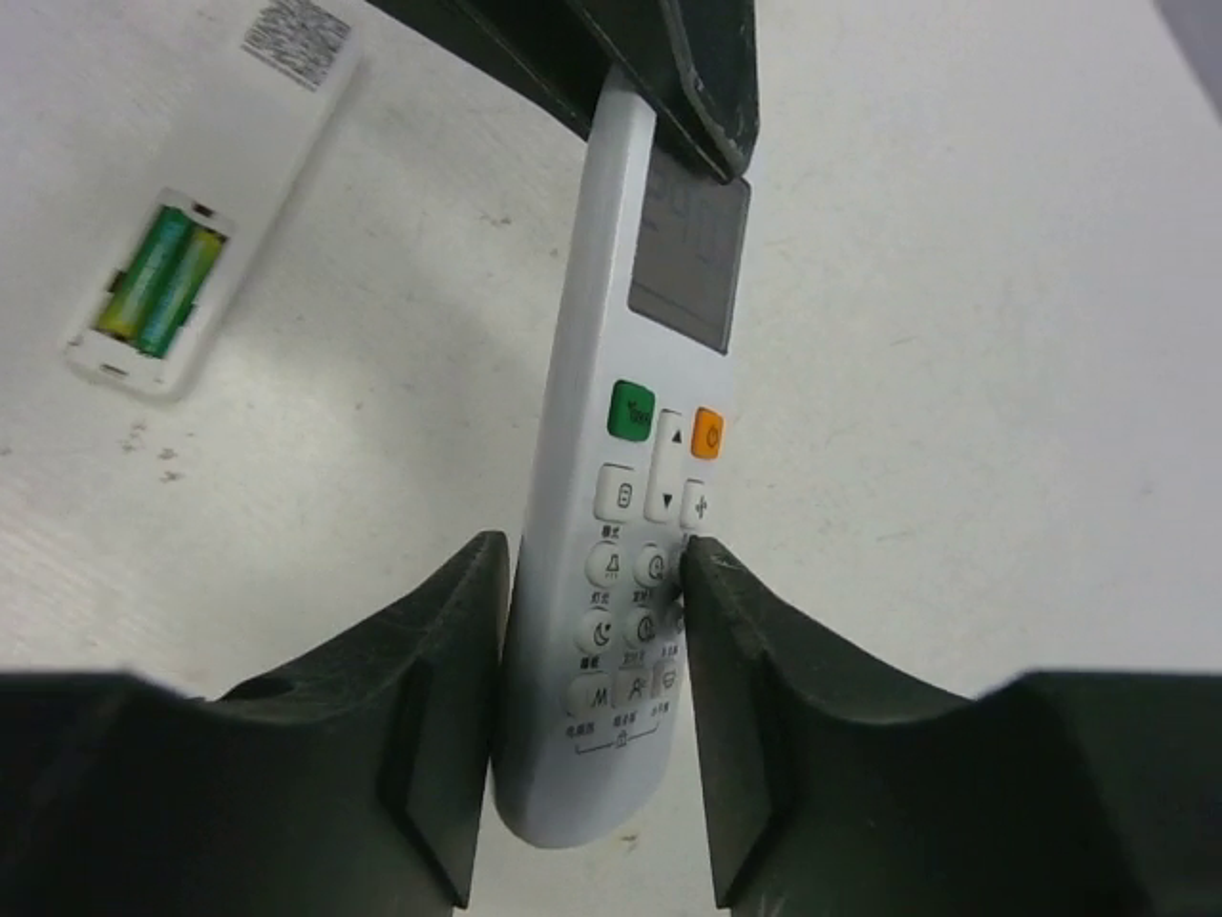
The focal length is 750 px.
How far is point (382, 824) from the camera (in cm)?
6.6
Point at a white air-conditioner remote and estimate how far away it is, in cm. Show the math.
Pixel: (638, 377)
Edges: (565, 844), (676, 164)
Apparent size = √((676 − 565)² + (844 − 164)²) = 689 px
True size ≈ 12.2 cm
Distance from the camera = focal length × true size / apparent size = 750 × 12.2 / 689 = 13.3 cm
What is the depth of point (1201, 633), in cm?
49.2
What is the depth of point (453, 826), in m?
0.093
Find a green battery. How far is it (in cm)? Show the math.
Pixel: (176, 297)
Edges: (146, 354), (212, 231)
Apparent size = √((212 − 146)² + (354 − 231)²) = 140 px
True size ≈ 4.4 cm
Distance from the camera = focal length × true size / apparent size = 750 × 4.4 / 140 = 23.6 cm
